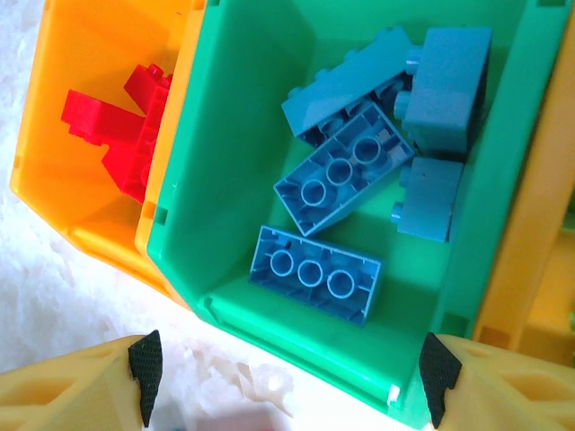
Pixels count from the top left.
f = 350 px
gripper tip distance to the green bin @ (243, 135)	10.7 centimetres
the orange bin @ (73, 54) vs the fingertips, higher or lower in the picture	higher
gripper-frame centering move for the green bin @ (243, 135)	left: 2.1 centimetres, up: 3.6 centimetres
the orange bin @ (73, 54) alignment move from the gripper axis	left: 12.4 centimetres, up: 7.0 centimetres
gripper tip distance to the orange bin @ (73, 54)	21.2 centimetres
